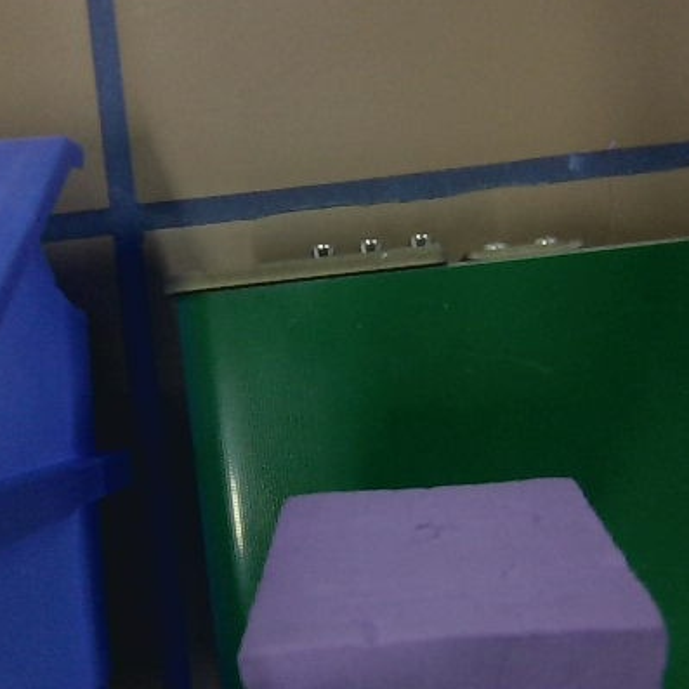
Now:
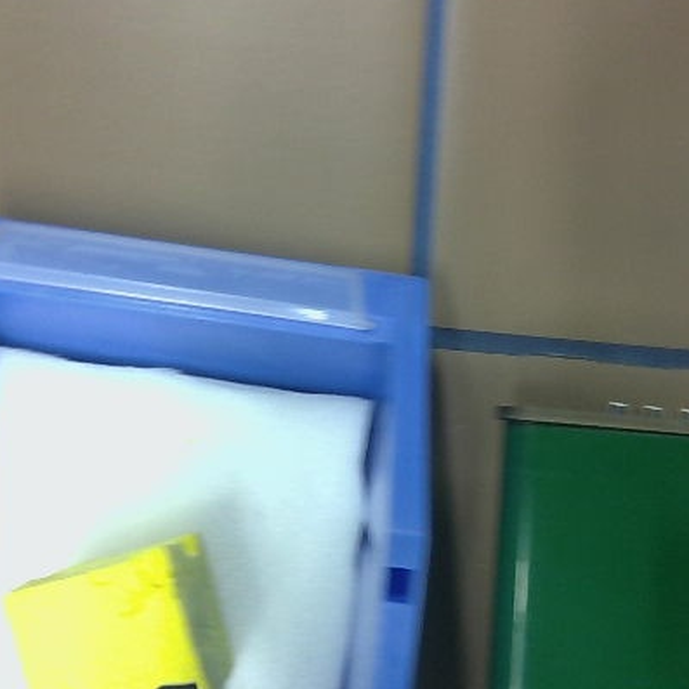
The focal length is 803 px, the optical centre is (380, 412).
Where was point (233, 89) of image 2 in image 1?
out of view
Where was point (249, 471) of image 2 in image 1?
out of view
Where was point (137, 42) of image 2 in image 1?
out of view
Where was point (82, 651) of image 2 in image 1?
out of view
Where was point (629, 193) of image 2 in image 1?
out of view
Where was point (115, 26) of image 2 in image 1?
out of view
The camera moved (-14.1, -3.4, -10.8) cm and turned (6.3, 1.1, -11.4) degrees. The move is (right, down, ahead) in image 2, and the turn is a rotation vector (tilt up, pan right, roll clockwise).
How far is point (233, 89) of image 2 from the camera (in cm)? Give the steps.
Match in image 1: out of view, so can't triangulate
Depth by eye ≈ 36.6 cm
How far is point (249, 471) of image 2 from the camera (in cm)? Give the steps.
Match in image 1: out of view, so can't triangulate
Depth by eye ≈ 33.4 cm
